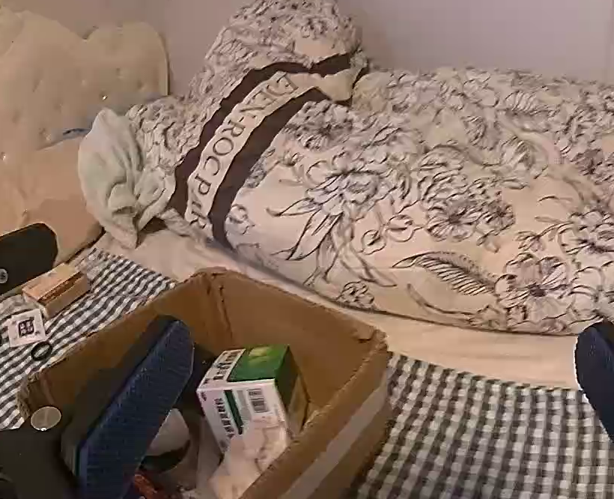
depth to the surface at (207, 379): 426 millimeters.
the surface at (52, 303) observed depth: 669 millimeters.
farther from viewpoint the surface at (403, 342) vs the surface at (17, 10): The surface at (17, 10).
